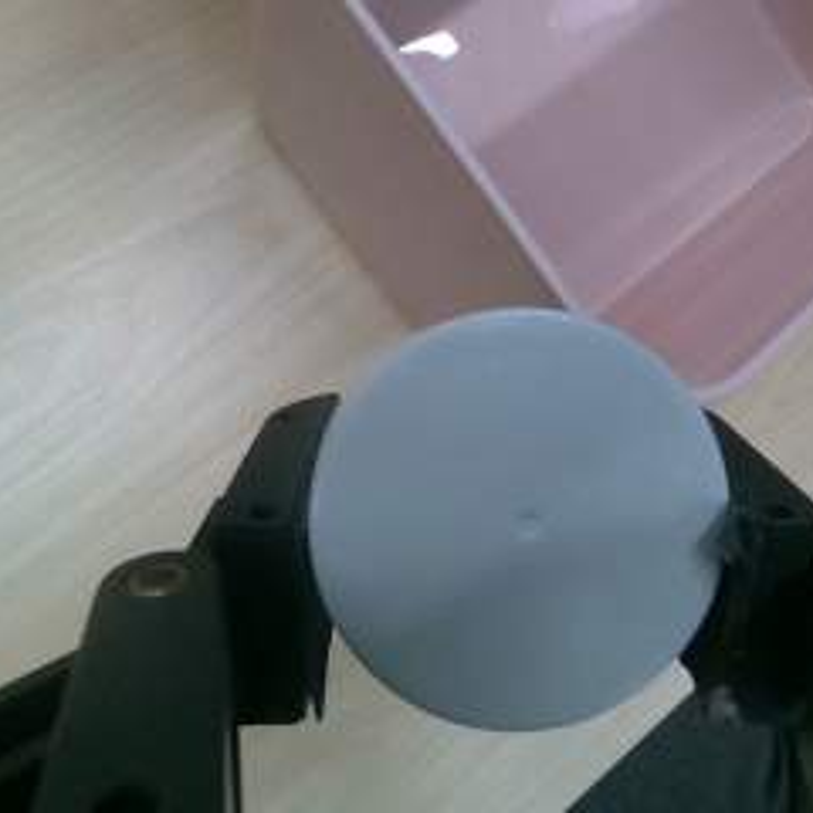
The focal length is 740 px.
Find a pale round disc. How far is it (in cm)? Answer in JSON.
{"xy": [519, 499], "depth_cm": 7.6}
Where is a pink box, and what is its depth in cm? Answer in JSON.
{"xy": [648, 164], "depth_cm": 29.4}
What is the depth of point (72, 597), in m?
0.242
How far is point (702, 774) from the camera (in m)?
0.379
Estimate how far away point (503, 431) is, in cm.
7.7
